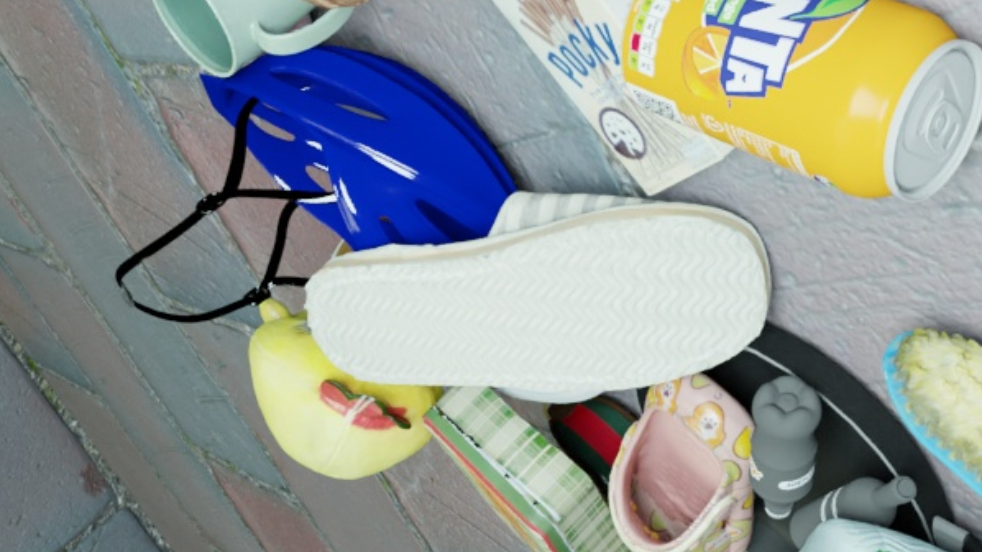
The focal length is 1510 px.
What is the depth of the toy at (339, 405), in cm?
99.1
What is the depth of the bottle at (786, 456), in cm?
82.8
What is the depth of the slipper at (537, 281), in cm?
85.2
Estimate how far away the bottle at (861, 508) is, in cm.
81.2
